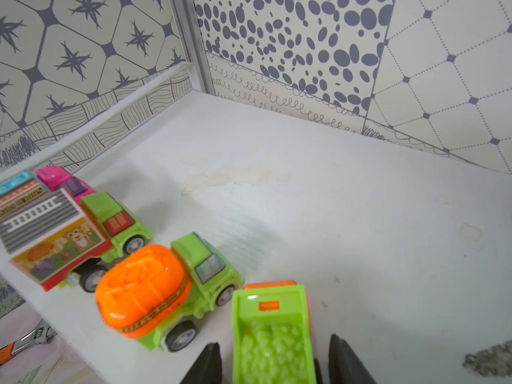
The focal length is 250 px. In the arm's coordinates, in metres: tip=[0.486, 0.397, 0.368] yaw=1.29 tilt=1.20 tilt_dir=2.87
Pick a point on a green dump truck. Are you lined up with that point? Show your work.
Green dump truck: at (272, 360)
Going straight down, the gripper lands at: (274, 354)
Gap right in the picture ≈ -0.001 m
Gap up in the picture ≈ -0.005 m
Picture right, in the arm's axes = (cos(yaw), sin(yaw)) = (cos(1.29), sin(1.29)) = (0.277, 0.961)
Picture up, in the arm's axes = (-sin(yaw), cos(yaw)) = (-0.961, 0.277)
Move = gap right × picture right + gap up × picture up = -0.001 × (0.277, 0.961) + (-0.005) × (-0.961, 0.277) = (0.005, -0.002) m
Goal = tip + move = (0.486, 0.397) + (0.005, -0.002) = (0.491, 0.395) m
Distance to move = √(0.005² + (-0.002)²) = 0.005 m
Lined up (within 0.02 m)? 0.005 < 0.02, so yes
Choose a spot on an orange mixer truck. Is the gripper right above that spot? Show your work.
Orange mixer truck: at (153, 288)
Going straight down, the gripper lands at: (274, 354)
Gap right in the picture ≈ -0.042 m
Gap up in the picture ≈ 0.014 m
Picture right, in the arm's axes = (cos(yaw), sin(yaw)) = (cos(1.29), sin(1.29)) = (0.277, 0.961)
Picture up, in the arm's axes = (-sin(yaw), cos(yaw)) = (-0.961, 0.277)
Move = gap right × picture right + gap up × picture up = -0.042 × (0.277, 0.961) + 0.014 × (-0.961, 0.277) = (-0.025, -0.036) m
Goal = tip + move = (0.486, 0.397) + (-0.025, -0.036) = (0.461, 0.361) m
Distance to move = √((-0.025)² + (-0.036)²) = 0.044 m
Lined up (within 0.02 m)? 0.044 ≥ 0.02, so no
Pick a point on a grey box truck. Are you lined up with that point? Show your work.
Grey box truck: at (50, 234)
Going straight down, the gripper lands at: (274, 354)
Gap right in the picture ≈ -0.091 m
Gap up in the picture ≈ 0.034 m
Picture right, in the arm's axes = (cos(yaw), sin(yaw)) = (cos(1.29), sin(1.29)) = (0.277, 0.961)
Picture up, in the arm's axes = (-sin(yaw), cos(yaw)) = (-0.961, 0.277)
Move = gap right × picture right + gap up × picture up = -0.091 × (0.277, 0.961) + 0.034 × (-0.961, 0.277) = (-0.058, -0.078) m
Goal = tip + move = (0.486, 0.397) + (-0.058, -0.078) = (0.428, 0.319) m
Distance to move = √((-0.058)² + (-0.078)²) = 0.097 m
Lined up (within 0.02 m)? 0.097 ≥ 0.02, so no
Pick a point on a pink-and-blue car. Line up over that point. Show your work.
Pink-and-blue car: at (20, 185)
Going straight down, the gripper lands at: (274, 354)
Gap right in the picture ≈ -0.131 m
Gap up in the picture ≈ 0.067 m
Picture right, in the arm's axes = (cos(yaw), sin(yaw)) = (cos(1.29), sin(1.29)) = (0.277, 0.961)
Picture up, in the arm's axes = (-sin(yaw), cos(yaw)) = (-0.961, 0.277)
Move = gap right × picture right + gap up × picture up = -0.131 × (0.277, 0.961) + 0.067 × (-0.961, 0.277) = (-0.101, -0.107) m
Goal = tip + move = (0.486, 0.397) + (-0.101, -0.107) = (0.385, 0.290) m
Distance to move = √((-0.101)² + (-0.107)²) = 0.147 m
Lined up before the move (within 0.02 m)? 0.147 ≥ 0.02, so no
